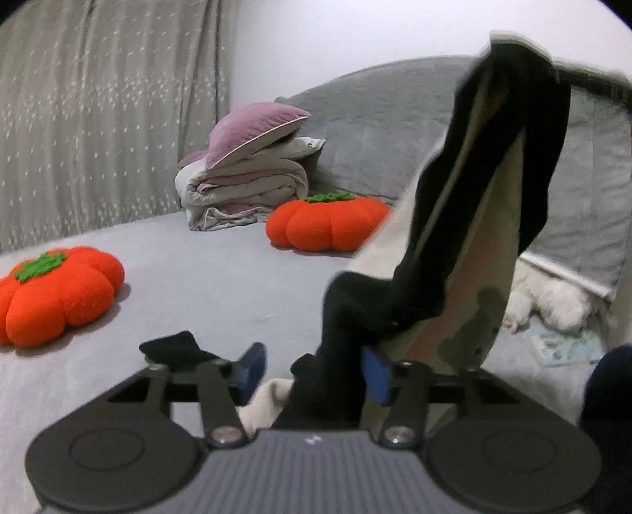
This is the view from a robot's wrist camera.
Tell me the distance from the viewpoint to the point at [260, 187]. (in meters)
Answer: 1.128 m
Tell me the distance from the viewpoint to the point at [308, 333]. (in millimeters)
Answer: 462 mm
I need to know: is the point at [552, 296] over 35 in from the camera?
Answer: no
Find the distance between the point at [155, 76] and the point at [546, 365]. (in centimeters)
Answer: 280.5 cm
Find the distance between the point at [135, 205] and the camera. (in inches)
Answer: 81.5 in
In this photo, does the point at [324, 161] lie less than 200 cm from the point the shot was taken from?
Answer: yes
